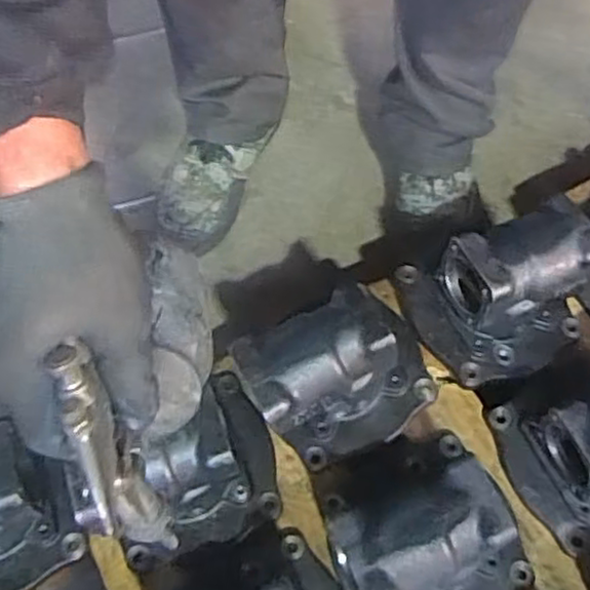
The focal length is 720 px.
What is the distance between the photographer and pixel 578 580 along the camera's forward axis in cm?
59.7

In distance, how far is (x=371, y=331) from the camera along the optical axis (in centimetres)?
58.5

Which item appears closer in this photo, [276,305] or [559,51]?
[276,305]

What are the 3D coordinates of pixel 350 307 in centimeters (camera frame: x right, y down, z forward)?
(4.7, 0.9, 59.7)

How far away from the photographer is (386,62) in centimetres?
97.2

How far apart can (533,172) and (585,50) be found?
0.778ft

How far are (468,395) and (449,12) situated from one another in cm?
35.2

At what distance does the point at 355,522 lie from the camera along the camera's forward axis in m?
0.527

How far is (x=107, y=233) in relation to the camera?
0.347 m

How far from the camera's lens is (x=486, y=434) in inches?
25.87

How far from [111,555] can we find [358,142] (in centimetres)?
55.6

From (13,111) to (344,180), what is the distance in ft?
1.981

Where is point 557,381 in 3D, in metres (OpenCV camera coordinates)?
(0.245, 0.079, 0.665)

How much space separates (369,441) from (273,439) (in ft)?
0.286

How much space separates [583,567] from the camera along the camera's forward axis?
0.601 m

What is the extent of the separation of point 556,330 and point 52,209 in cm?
50.2

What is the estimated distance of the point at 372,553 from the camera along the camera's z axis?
51.5 cm

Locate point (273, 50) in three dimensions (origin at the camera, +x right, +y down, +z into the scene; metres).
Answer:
(-0.022, -0.269, 0.781)

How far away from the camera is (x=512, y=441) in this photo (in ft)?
2.116
